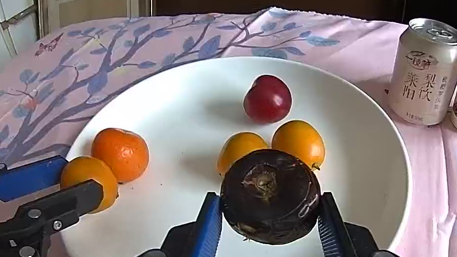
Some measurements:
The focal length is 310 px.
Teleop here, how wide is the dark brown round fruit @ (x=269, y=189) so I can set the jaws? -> ~3.7 cm.
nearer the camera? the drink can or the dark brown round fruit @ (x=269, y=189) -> The dark brown round fruit.
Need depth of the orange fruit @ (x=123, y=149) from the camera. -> ~19.8 cm.
